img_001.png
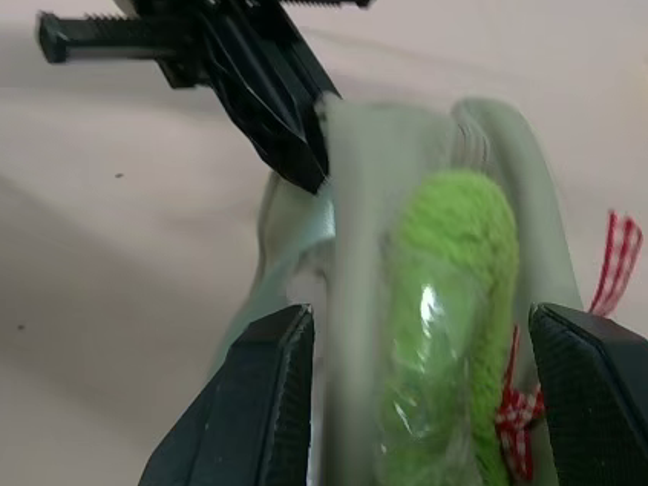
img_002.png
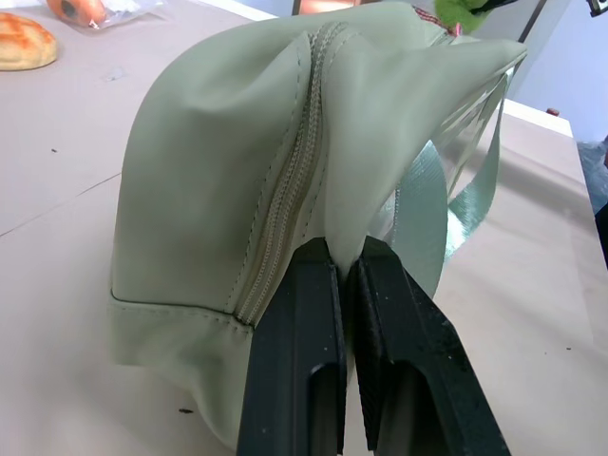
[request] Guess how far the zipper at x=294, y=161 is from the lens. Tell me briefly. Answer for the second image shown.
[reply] 0.101 m from the camera.
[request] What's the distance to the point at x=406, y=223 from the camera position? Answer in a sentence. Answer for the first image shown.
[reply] The camera is 0.102 m from the point at x=406, y=223.
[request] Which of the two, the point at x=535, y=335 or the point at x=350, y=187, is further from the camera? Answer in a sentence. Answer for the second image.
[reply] The point at x=535, y=335 lies farther out.
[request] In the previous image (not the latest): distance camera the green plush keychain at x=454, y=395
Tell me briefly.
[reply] 0.081 m or so.
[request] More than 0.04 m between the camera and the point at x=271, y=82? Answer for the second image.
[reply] Yes
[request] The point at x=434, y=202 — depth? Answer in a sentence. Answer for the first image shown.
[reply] The point at x=434, y=202 sits about 0.102 m away.
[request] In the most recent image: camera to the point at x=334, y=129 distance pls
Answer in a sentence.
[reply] That's 0.091 m.
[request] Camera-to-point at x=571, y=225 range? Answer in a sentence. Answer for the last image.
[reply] It's roughly 0.380 m from the lens.
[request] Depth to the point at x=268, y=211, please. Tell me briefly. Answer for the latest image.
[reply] Roughly 0.107 m.
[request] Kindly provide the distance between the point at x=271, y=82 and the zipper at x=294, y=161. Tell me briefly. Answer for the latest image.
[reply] Roughly 0.021 m in a straight line.
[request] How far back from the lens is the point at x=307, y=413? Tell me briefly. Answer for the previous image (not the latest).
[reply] 0.081 m or so.
